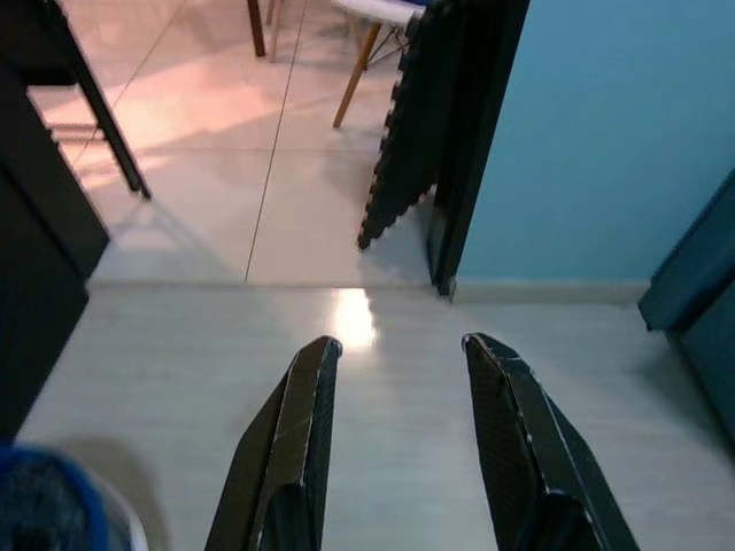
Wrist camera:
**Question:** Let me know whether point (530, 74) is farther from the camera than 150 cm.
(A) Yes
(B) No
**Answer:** (B) No

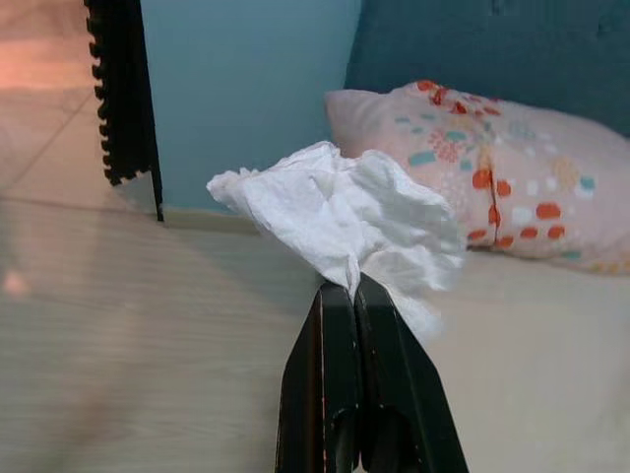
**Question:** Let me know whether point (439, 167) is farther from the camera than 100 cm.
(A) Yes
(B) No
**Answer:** (B) No

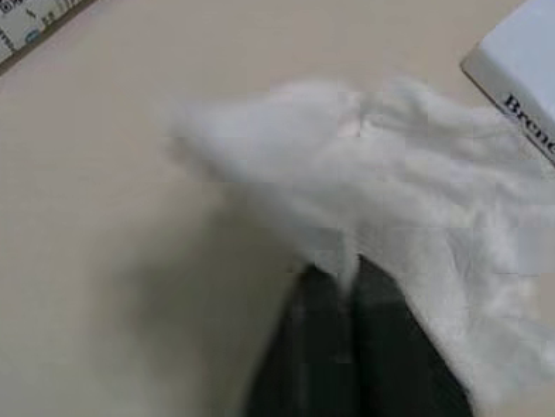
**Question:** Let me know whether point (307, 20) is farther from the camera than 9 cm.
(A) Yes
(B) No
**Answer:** (A) Yes

